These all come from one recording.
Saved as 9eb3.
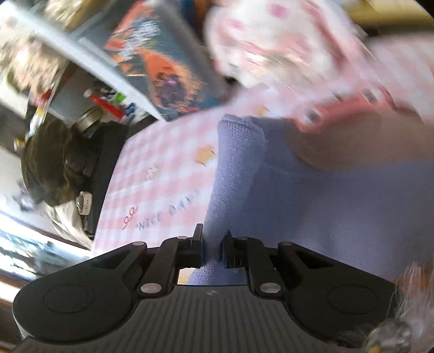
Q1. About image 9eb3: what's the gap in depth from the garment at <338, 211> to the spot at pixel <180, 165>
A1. approx. 181 mm

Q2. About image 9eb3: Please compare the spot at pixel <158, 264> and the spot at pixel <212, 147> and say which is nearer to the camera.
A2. the spot at pixel <158, 264>

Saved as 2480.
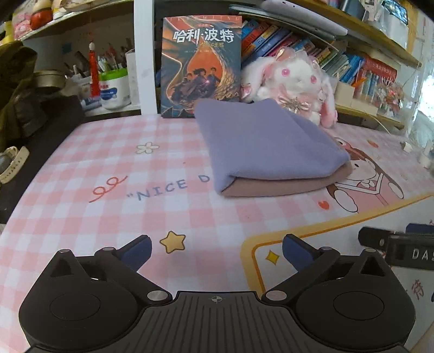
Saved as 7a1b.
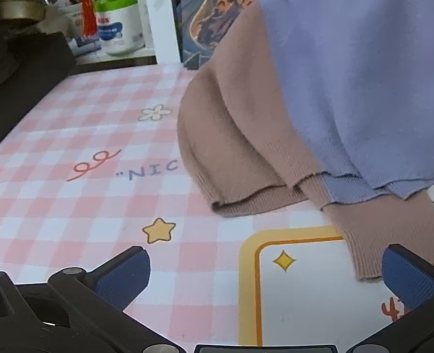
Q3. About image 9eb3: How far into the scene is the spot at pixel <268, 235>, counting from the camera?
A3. approx. 186 mm

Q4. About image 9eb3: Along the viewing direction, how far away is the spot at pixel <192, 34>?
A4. approx. 277 mm

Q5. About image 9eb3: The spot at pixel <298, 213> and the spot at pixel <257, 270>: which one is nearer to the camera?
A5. the spot at pixel <257, 270>

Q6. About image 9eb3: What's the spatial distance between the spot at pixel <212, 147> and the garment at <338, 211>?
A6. approx. 208 mm

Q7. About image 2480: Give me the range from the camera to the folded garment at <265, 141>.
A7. approx. 244 mm

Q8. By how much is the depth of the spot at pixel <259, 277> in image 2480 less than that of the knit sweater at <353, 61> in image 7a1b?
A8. 80 mm

